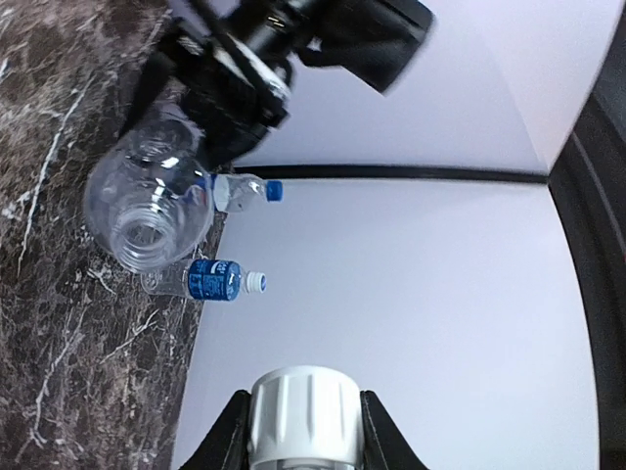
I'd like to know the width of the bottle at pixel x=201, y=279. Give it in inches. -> approx. 2.4in
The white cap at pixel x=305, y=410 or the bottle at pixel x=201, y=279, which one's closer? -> the white cap
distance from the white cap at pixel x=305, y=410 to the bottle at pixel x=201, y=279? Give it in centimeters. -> approx. 43.3cm
